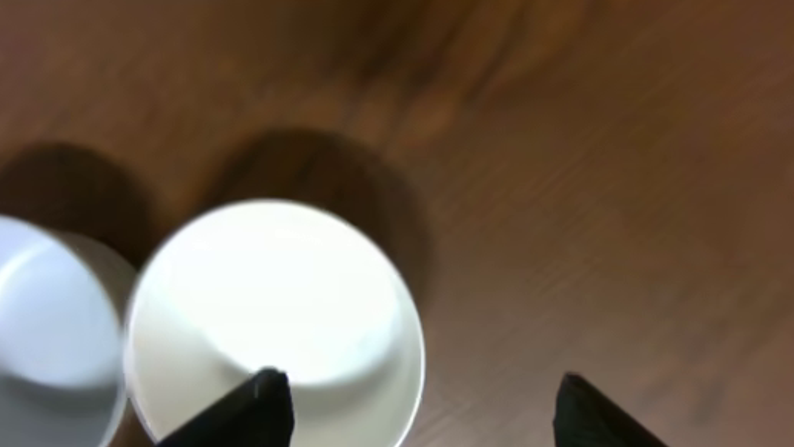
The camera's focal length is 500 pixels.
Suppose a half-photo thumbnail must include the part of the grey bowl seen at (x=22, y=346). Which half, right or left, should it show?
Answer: Left.
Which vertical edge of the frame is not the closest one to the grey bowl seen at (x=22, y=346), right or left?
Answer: Right.
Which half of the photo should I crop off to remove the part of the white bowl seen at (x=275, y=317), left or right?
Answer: Left.
